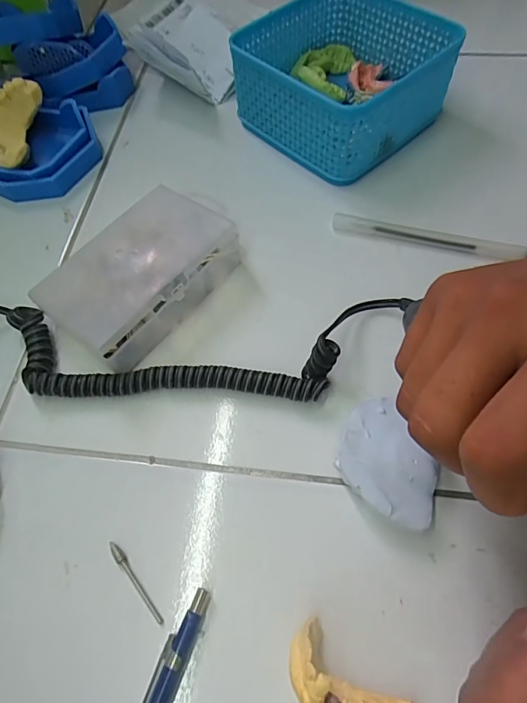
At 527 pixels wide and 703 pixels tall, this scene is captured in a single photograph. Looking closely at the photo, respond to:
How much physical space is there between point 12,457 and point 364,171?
1.000 feet

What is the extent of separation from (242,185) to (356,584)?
0.925 ft

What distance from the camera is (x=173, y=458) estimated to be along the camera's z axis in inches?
9.77

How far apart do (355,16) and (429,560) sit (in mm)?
413

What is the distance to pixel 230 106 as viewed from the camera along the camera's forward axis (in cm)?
38.3

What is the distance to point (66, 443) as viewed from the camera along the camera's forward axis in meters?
0.255

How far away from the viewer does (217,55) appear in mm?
386

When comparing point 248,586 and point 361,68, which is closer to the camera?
point 248,586

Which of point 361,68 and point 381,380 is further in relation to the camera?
point 361,68

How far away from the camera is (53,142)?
1.190ft

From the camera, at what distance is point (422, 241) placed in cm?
30.4

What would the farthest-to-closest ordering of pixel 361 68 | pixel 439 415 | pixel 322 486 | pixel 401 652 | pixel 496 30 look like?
1. pixel 496 30
2. pixel 361 68
3. pixel 322 486
4. pixel 401 652
5. pixel 439 415

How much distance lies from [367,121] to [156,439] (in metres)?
0.245

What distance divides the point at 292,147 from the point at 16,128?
215 mm

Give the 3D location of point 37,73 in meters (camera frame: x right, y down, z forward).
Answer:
(-0.187, -0.230, 0.367)

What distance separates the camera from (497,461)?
0.127m

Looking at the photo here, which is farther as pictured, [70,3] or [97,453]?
[70,3]

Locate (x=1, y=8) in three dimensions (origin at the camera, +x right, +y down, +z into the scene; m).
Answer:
(-0.226, -0.295, 0.382)

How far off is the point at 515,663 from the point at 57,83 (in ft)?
1.523

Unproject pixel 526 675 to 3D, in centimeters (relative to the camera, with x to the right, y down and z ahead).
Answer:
(6.8, 8.4, 11.5)

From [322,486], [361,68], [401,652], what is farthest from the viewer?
[361,68]

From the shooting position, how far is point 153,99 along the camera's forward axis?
39.5 cm

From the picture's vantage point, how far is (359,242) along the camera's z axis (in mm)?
311
